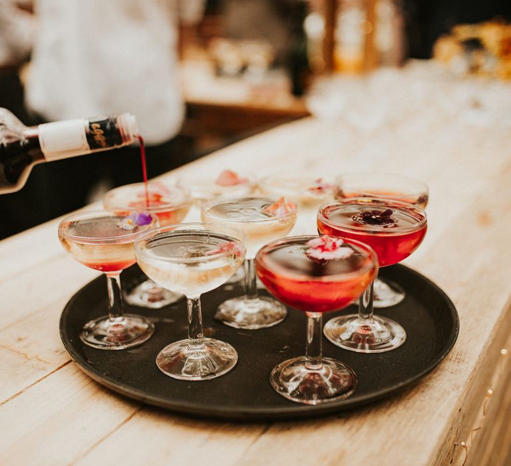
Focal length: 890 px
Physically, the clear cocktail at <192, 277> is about five inches in length.
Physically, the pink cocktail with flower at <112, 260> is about five inches in length.
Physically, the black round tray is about thirteen inches in length.
